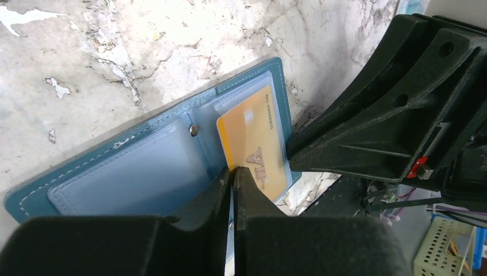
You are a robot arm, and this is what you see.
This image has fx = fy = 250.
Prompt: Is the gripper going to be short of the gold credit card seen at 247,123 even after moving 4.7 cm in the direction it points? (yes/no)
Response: No

